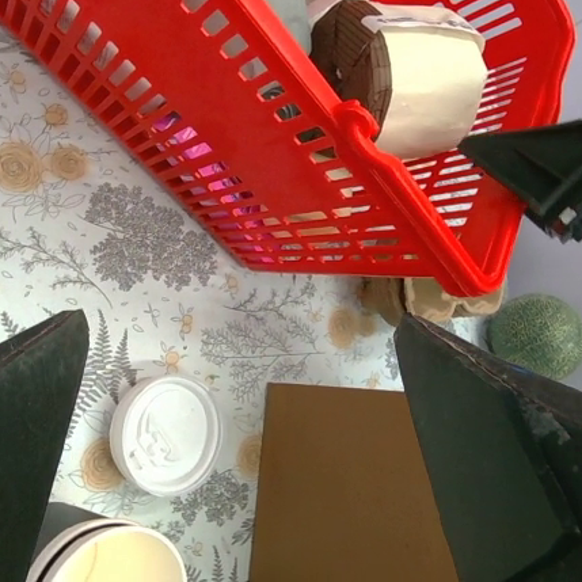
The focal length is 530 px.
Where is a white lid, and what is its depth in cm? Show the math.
Location: (166, 429)
Opposite edges: (165, 376), (165, 495)
Size in pixels = 495 − 376 = 119 px
Actual size ≈ 9.0 cm
Depth = focal length × actual size / size in pixels = 530 × 9.0 / 119 = 40.1 cm
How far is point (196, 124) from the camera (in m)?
0.353
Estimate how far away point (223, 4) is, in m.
0.248
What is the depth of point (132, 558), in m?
0.294
